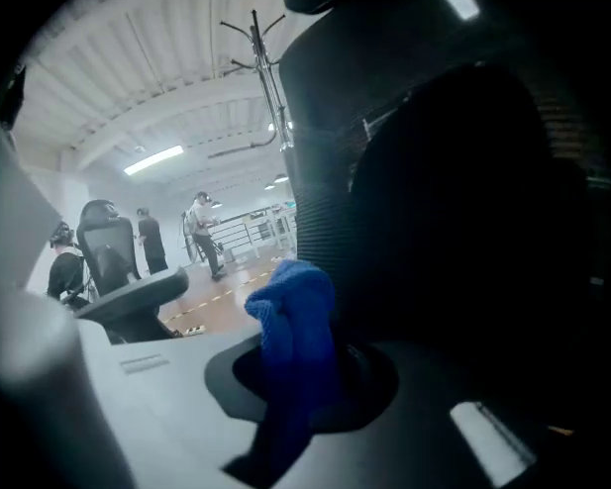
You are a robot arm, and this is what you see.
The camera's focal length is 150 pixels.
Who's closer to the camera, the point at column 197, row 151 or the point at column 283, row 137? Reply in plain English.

Looks like the point at column 283, row 137.

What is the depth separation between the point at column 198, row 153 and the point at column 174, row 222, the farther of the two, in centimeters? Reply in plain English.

The gap is 106 centimeters.

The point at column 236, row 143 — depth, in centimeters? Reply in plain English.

Approximately 330 centimeters.

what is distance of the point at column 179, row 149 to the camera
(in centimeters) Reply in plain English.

Depth: 189 centimeters.

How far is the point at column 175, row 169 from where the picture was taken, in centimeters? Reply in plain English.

I'd estimate 327 centimeters.

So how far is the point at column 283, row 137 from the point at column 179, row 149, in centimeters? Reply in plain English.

About 286 centimeters, straight-line.

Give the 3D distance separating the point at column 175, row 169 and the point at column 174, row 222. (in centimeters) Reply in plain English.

I get 182 centimeters.

